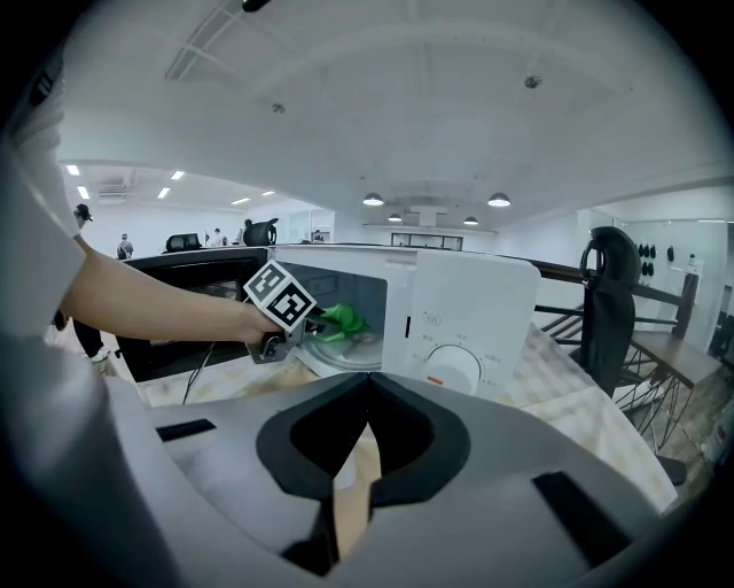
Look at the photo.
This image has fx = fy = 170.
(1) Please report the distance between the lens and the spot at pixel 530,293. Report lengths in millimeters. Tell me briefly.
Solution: I'd estimate 118 millimeters.
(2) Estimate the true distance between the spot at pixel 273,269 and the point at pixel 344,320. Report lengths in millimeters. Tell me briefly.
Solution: Just about 195 millimeters.
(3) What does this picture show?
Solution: It is a wide fisheye view of someone's arm and a gripper with a black-and-white marker reaching a green object in an open white microwave, in a large white room with people in the background.
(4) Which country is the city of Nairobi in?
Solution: Nairobi is in Kenya.
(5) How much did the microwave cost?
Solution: Can't tell from the photo.
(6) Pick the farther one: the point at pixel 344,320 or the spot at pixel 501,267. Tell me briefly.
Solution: The more distant is the point at pixel 344,320.
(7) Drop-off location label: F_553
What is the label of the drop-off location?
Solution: F_553
